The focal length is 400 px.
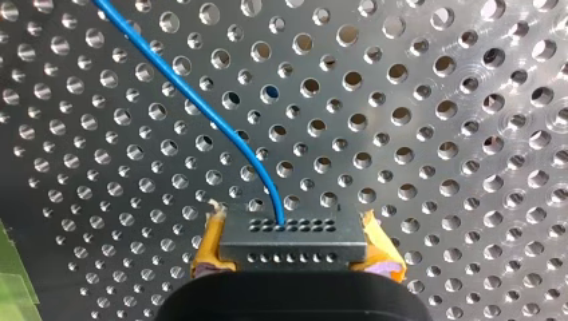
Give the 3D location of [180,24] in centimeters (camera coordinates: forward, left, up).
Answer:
(18.9, 4.9, 6.9)

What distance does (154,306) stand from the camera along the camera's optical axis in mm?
266

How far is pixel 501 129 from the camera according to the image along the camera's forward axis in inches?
7.37

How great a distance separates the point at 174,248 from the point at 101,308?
8.0 cm

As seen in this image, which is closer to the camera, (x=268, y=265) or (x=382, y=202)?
(x=268, y=265)

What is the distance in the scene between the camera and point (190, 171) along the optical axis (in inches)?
8.69

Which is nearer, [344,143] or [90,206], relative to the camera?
[344,143]

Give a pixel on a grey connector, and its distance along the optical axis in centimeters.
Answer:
(292, 237), 12.2 centimeters

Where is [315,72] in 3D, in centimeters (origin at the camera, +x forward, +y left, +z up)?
(18.9, -1.4, 4.6)

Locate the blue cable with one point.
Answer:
(205,109)

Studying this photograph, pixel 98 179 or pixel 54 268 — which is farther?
pixel 54 268

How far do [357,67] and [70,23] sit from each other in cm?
14.1

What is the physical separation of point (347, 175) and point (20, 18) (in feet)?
0.60

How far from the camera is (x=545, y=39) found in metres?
0.17

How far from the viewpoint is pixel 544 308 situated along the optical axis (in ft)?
0.73

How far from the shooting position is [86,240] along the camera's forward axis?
252 millimetres

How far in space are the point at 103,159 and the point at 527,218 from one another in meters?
0.23

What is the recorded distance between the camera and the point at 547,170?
0.19 meters

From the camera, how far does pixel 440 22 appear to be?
6.83 inches
